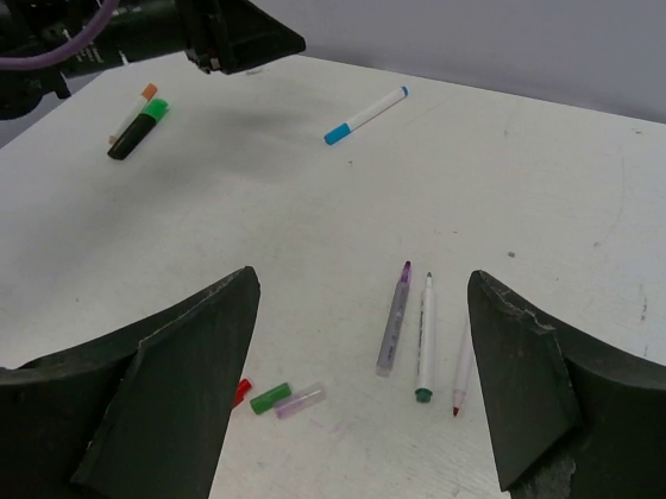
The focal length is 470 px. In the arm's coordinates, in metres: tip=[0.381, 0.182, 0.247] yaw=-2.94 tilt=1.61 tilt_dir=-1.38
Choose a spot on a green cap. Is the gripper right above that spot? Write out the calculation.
Green cap: at (270, 397)
Going straight down, the gripper lands at: (424, 472)
Offset right in the picture ≈ -0.115 m
Offset up in the picture ≈ 0.055 m
Picture right, in the arm's axes = (cos(yaw), sin(yaw)) = (cos(-2.94), sin(-2.94)) = (-0.980, -0.200)
Picture up, in the arm's axes = (-sin(yaw), cos(yaw)) = (0.200, -0.980)
Move = offset right · picture right + offset up · picture up = -0.115 · (-0.980, -0.200) + 0.055 · (0.200, -0.980) = (0.124, -0.031) m
New position = tip + move = (0.381, 0.182) + (0.124, -0.031) = (0.505, 0.151) m
Length of the move = √(0.124² + (-0.031)²) = 0.128 m
Lined up (within 0.02 m)? 0.128 ≥ 0.02, so no
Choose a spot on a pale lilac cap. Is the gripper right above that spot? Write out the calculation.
Pale lilac cap: at (301, 402)
Going straight down, the gripper lands at: (424, 472)
Offset right in the picture ≈ -0.091 m
Offset up in the picture ≈ 0.051 m
Picture right, in the arm's axes = (cos(yaw), sin(yaw)) = (cos(-2.94), sin(-2.94)) = (-0.980, -0.200)
Picture up, in the arm's axes = (-sin(yaw), cos(yaw)) = (0.200, -0.980)
Move = offset right · picture right + offset up · picture up = -0.091 · (-0.980, -0.200) + 0.051 · (0.200, -0.980) = (0.099, -0.032) m
New position = tip + move = (0.381, 0.182) + (0.099, -0.032) = (0.480, 0.150) m
Length of the move = √(0.099² + (-0.032)²) = 0.104 m
Lined up (within 0.02 m)? 0.104 ≥ 0.02, so no
